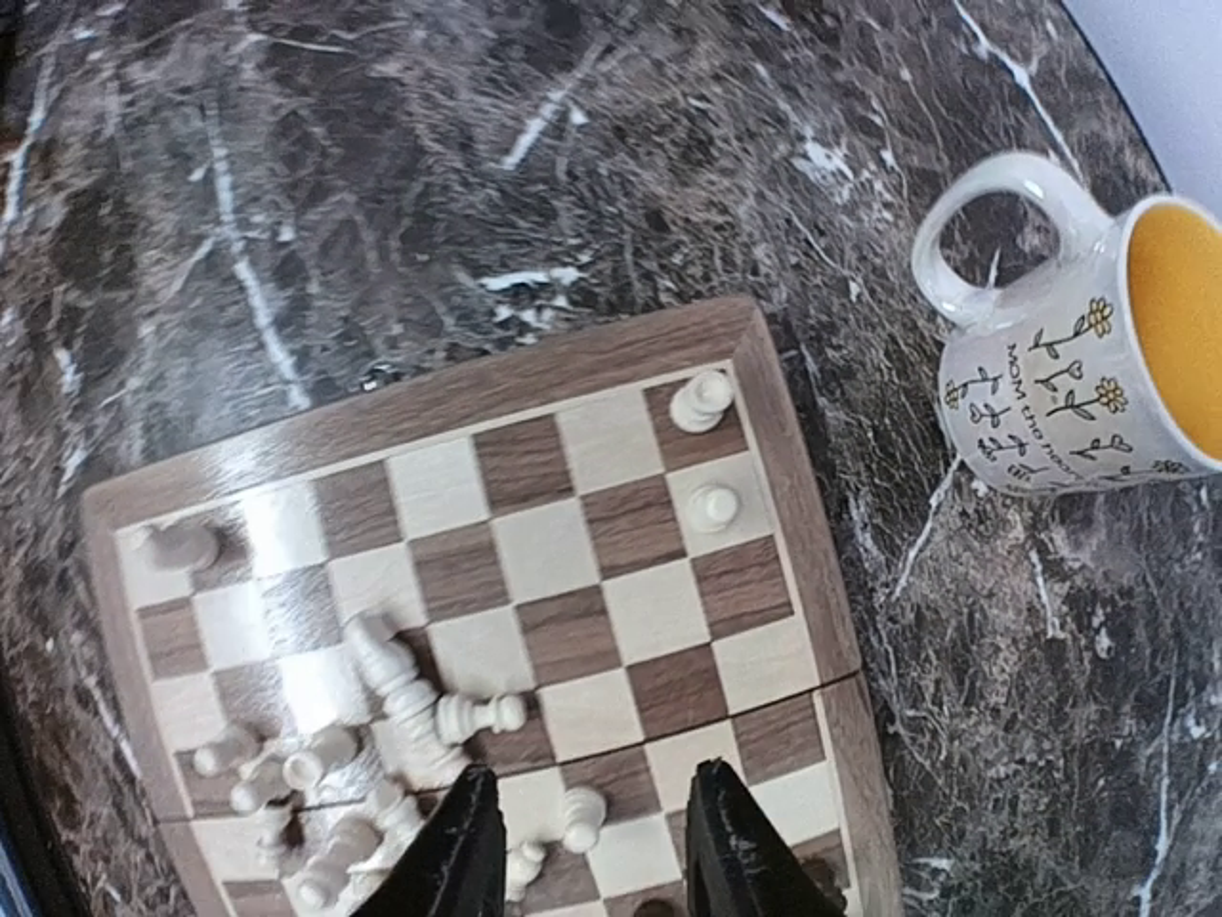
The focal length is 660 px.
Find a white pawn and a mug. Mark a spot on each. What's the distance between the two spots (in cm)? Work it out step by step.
White pawn: pixel (701, 402), depth ≈ 19.9 cm
Mug: pixel (1051, 405), depth ≈ 17.3 cm
Difference across the image ≈ 11.2 cm
Depth difference = 19.9 - 17.3 = 2.6 cm
Total distance = √(difference across the image² + depth difference²) = √(11.2² + 2.6²) = 11.5 cm
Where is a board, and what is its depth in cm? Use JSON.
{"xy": [489, 505], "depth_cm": 21.9}
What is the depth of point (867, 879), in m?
0.203
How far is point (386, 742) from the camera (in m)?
0.209
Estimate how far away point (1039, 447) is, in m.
0.188
